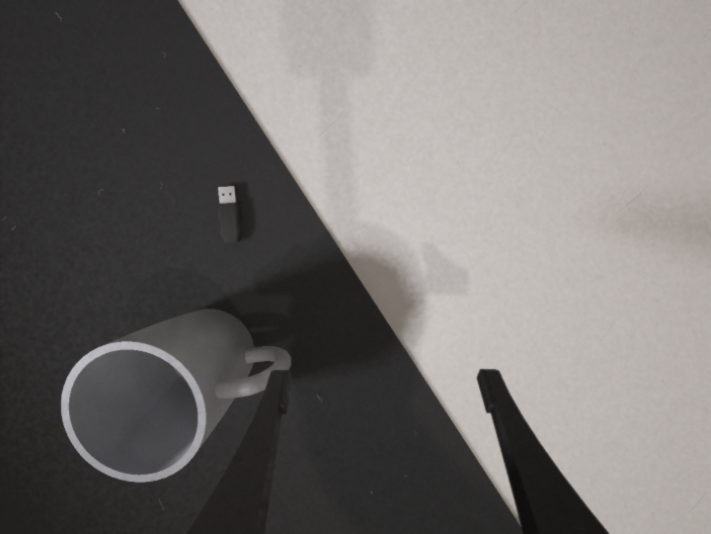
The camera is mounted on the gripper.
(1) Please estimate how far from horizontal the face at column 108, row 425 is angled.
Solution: 89 deg
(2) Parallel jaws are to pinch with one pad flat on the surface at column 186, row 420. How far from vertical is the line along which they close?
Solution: 87 deg
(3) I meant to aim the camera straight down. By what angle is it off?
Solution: 7 deg
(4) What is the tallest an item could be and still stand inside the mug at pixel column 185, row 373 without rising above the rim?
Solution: 86 millimeters
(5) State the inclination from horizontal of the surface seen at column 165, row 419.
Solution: 87 deg
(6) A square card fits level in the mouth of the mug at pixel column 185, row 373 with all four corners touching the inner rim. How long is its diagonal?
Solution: 69 millimeters
